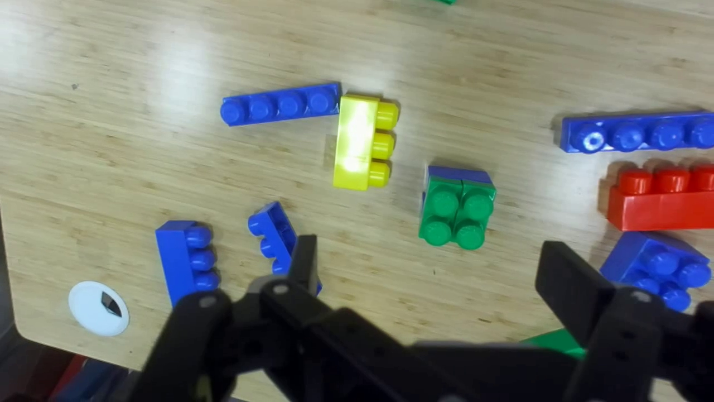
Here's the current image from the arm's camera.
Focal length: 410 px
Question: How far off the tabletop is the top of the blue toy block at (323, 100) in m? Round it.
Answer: 0.04 m.

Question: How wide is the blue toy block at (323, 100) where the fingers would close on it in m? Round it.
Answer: 0.03 m.

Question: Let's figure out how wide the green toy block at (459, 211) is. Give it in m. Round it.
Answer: 0.06 m.

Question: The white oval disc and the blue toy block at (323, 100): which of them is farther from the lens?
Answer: The white oval disc.

